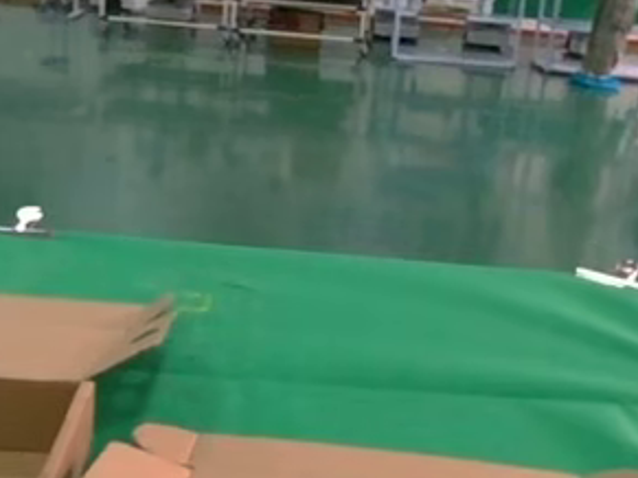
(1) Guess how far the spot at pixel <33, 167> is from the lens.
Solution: roughly 3.62 meters
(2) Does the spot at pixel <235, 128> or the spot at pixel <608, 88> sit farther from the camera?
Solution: the spot at pixel <608, 88>
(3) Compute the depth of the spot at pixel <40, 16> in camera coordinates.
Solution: roughly 6.58 meters
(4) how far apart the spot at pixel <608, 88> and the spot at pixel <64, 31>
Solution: roughly 3.90 meters
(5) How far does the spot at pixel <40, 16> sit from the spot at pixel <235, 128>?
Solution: roughly 2.96 meters
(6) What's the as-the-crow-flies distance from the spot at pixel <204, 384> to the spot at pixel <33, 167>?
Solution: roughly 3.24 meters
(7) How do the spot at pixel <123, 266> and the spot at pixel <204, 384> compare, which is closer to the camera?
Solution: the spot at pixel <204, 384>
